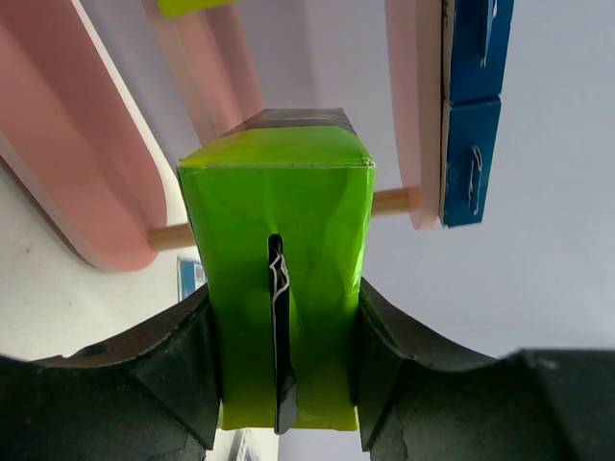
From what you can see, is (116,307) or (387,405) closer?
(387,405)

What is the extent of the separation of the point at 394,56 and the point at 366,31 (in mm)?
124

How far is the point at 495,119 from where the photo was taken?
0.276m

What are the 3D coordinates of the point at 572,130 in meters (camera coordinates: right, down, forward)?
(0.384, -0.151, 0.538)

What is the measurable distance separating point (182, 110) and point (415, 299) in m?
0.599

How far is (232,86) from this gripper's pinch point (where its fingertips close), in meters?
0.255

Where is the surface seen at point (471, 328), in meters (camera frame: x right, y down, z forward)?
(0.404, 0.229, 0.916)

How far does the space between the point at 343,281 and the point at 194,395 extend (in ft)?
0.159

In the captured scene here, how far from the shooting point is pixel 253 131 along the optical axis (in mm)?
135

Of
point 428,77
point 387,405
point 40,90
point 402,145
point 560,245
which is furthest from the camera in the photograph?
point 560,245

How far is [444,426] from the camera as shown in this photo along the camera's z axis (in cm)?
5.3

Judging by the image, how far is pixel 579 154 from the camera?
56.7cm

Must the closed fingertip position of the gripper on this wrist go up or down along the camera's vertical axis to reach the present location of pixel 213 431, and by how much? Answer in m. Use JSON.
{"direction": "down", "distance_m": 0.043}

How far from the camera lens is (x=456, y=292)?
812mm

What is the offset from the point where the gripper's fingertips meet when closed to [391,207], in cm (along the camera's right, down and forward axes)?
(10.0, -4.7, 27.0)

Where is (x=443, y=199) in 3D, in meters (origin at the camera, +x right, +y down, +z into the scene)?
(0.124, -0.032, 0.341)

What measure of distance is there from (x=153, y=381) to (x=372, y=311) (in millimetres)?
56

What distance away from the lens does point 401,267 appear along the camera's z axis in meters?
0.759

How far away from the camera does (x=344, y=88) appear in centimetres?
52.3

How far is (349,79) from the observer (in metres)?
0.514

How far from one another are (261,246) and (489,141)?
0.254 m

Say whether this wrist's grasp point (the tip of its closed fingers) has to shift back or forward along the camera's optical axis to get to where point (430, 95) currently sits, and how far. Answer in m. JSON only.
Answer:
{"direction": "forward", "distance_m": 0.134}

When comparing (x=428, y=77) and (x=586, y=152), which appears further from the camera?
(x=586, y=152)

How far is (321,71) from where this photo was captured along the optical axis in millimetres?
508

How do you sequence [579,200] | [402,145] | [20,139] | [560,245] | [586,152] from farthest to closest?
1. [560,245]
2. [579,200]
3. [586,152]
4. [402,145]
5. [20,139]

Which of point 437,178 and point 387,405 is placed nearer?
point 387,405
